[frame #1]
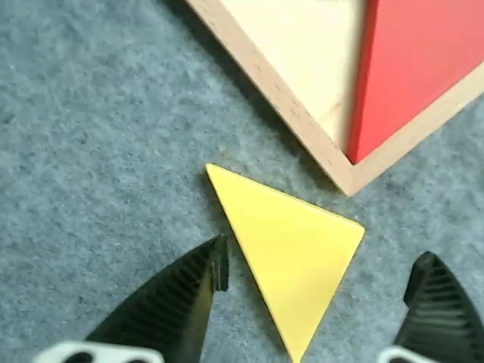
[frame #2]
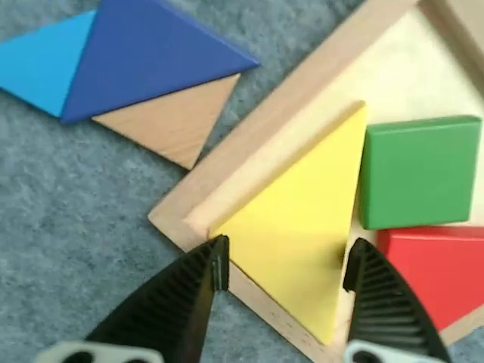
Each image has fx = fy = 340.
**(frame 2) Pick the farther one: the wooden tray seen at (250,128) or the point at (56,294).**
point at (56,294)

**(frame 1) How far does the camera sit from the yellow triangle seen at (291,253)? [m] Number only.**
0.138

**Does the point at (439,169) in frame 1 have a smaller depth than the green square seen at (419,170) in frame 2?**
No.

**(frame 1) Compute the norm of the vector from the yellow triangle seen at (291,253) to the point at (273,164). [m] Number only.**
0.037

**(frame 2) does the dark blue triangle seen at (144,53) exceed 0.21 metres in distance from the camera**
No.

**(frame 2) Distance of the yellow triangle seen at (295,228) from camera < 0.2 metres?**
Yes.

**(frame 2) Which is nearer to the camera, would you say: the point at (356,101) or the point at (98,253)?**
point at (356,101)

